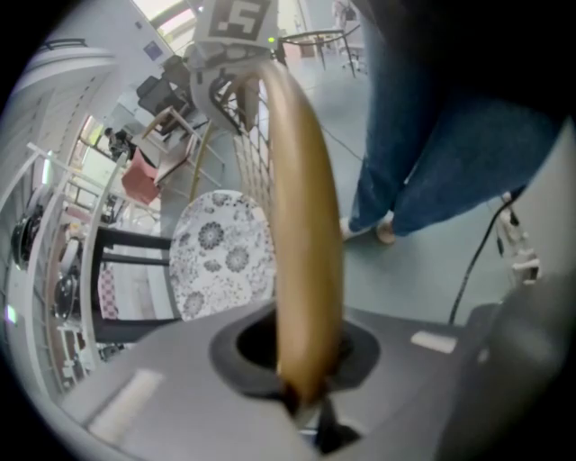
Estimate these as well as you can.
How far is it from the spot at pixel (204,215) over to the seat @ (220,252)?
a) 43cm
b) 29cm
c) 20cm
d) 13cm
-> d) 13cm
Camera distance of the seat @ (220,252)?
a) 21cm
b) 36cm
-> b) 36cm
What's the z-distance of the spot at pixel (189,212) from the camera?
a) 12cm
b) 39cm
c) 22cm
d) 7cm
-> b) 39cm
